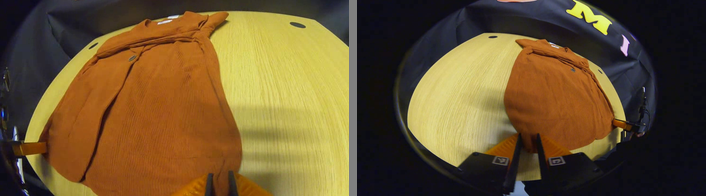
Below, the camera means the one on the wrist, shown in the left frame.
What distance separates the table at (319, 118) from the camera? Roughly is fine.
It's about 12 centimeters away.
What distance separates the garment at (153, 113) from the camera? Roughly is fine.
It's about 21 centimeters away.
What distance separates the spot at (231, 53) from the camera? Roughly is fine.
It's about 27 centimeters away.
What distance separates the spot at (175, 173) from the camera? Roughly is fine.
It's about 15 centimeters away.
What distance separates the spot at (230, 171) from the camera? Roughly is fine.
It's about 12 centimeters away.
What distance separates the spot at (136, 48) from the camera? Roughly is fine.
It's about 39 centimeters away.
